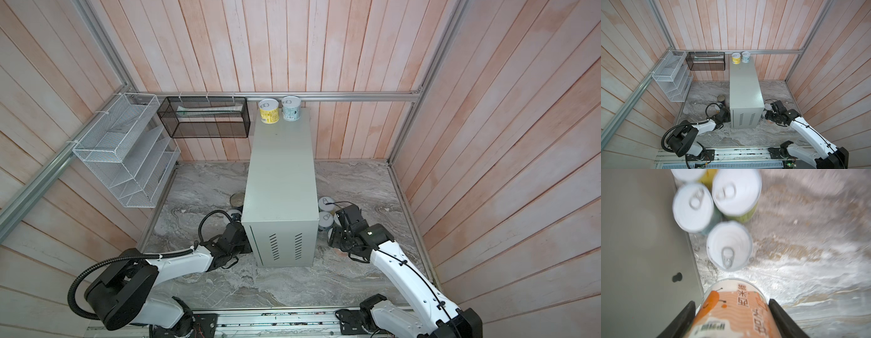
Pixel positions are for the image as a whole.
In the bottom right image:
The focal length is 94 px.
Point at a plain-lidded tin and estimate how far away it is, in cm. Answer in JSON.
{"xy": [729, 246], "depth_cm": 15.1}
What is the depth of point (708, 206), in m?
0.154
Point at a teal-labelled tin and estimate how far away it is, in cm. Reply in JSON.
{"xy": [693, 208], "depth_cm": 15.9}
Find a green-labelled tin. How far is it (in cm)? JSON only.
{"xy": [736, 190], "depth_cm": 14.5}
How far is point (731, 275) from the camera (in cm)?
21.7
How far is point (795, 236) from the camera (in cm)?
18.7
